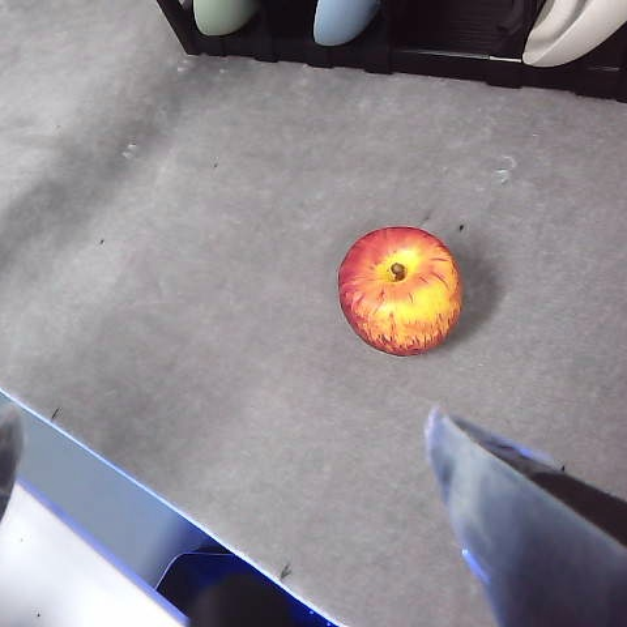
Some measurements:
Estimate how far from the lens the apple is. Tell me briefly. Somewhere near 12.8 inches.
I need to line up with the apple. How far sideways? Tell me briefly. About 3.7 inches to the right, I think.
